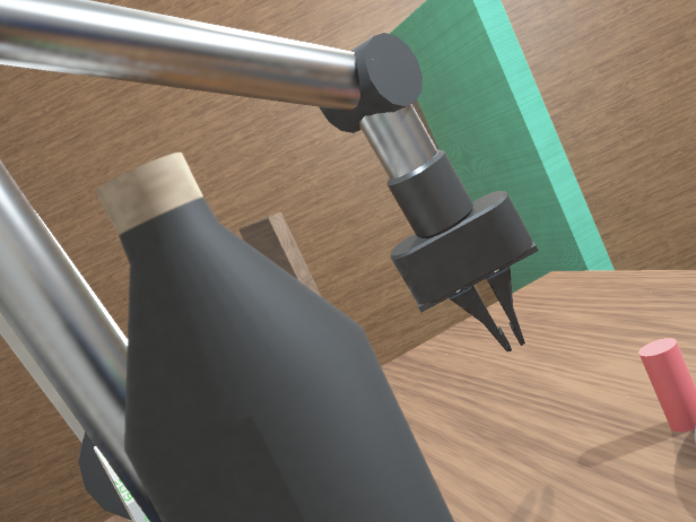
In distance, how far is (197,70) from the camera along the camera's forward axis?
1.579 feet

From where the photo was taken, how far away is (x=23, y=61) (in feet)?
1.405

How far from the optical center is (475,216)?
0.592 metres

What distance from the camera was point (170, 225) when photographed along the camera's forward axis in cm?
24.2

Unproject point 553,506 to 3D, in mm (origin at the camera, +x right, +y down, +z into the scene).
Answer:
(149, 178, 557)

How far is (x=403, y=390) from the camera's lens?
98.2 cm

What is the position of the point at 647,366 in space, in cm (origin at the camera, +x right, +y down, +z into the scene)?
(22.4, 7.9, 57.4)

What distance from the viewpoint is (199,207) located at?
9.84 inches

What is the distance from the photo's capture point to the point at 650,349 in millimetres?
579

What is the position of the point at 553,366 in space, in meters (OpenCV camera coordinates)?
(0.220, 0.113, 0.825)

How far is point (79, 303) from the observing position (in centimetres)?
40.4

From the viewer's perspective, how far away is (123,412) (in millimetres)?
406

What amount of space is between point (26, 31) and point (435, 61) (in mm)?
2505
